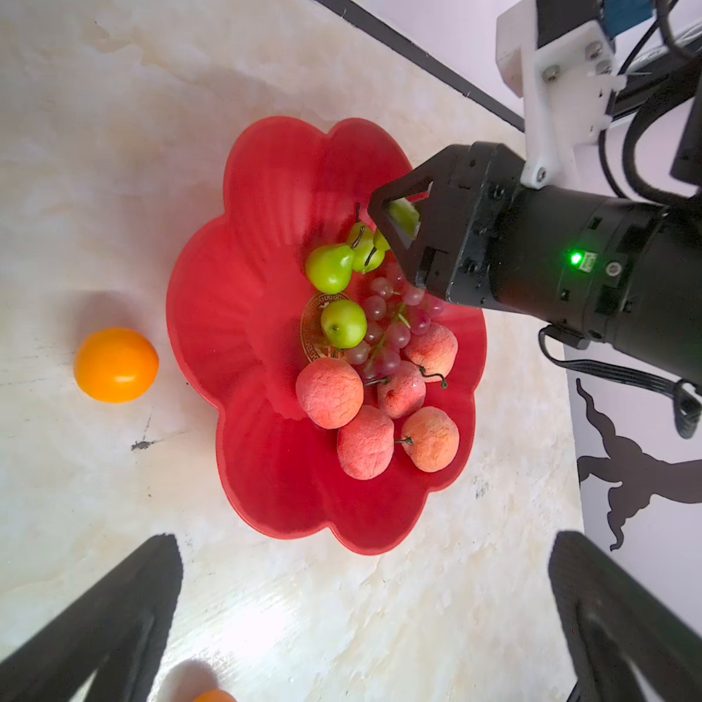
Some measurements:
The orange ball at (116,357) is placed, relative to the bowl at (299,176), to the left in this shot.
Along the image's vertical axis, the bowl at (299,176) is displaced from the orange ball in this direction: up.
